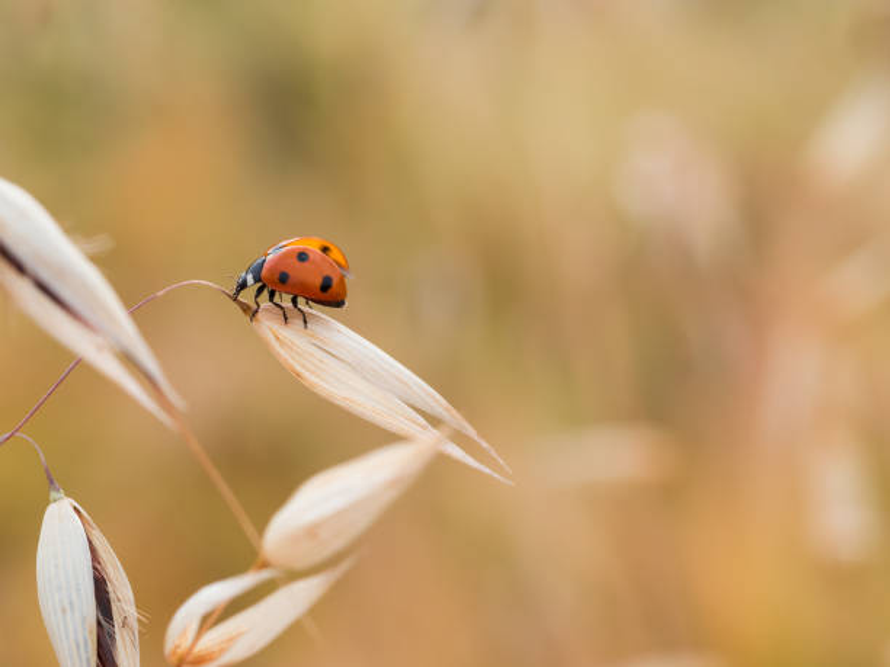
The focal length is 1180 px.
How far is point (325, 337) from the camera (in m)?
0.076
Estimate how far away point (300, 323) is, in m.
0.077
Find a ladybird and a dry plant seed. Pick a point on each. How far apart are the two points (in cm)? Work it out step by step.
Ladybird: pixel (298, 275), depth ≈ 8.8 cm
Dry plant seed: pixel (359, 377), depth ≈ 7.2 cm
Difference in the image plane ≈ 0.9 cm
Depth difference = 8.8 - 7.2 = 1.6 cm
Total distance = √(difference in the image plane² + depth difference²) = √(0.9² + 1.6²) = 1.8 cm
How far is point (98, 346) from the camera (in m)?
0.063
